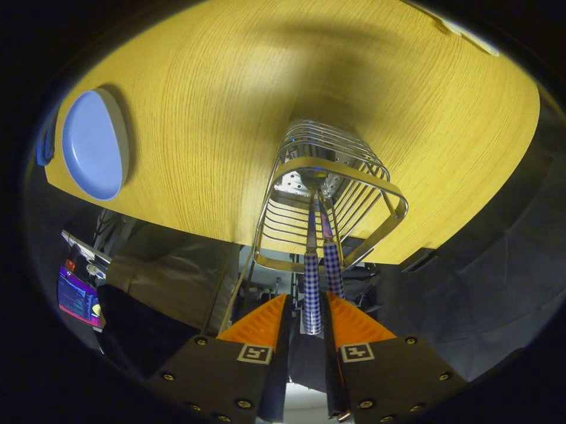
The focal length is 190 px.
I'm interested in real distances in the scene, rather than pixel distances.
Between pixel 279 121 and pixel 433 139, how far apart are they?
159 mm

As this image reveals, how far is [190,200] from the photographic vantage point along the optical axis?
0.795 ft

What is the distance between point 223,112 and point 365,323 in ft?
0.706

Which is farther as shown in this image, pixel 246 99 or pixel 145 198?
pixel 145 198

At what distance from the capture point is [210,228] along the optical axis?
0.289 m

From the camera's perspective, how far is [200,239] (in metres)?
0.511

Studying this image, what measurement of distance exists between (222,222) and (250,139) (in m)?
0.150

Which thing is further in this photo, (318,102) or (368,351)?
(318,102)

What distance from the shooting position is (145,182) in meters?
0.220

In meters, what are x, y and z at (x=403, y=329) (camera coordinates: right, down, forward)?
(0.505, 0.592, 0.566)

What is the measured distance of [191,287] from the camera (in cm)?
38.8

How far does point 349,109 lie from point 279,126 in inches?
2.56

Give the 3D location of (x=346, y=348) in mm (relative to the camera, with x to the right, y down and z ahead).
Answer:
(25, 68, 60)

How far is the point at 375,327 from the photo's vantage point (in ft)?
0.259

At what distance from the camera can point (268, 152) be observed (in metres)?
0.183

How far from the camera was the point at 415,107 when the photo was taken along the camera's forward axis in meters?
0.123

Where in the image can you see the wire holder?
[328,195]

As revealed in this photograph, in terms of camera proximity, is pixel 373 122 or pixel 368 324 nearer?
pixel 368 324
